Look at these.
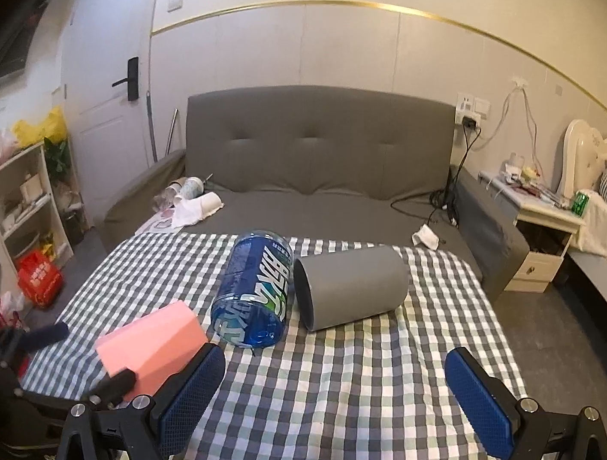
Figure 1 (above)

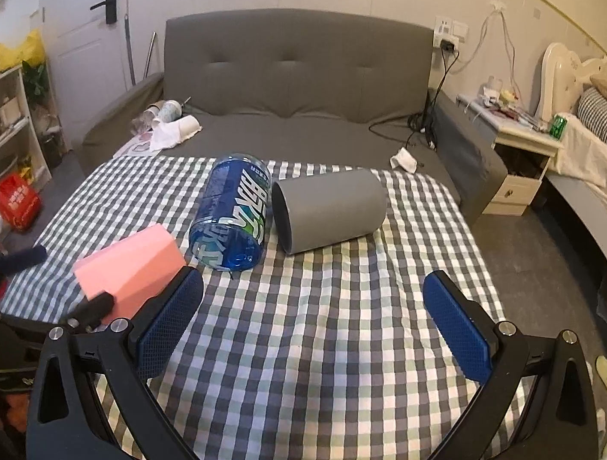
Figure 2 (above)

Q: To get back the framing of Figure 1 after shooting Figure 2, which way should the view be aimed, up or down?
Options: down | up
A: up
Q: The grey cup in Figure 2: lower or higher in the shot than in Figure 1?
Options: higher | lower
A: higher
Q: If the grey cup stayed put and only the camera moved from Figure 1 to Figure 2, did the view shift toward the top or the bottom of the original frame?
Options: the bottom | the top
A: the bottom
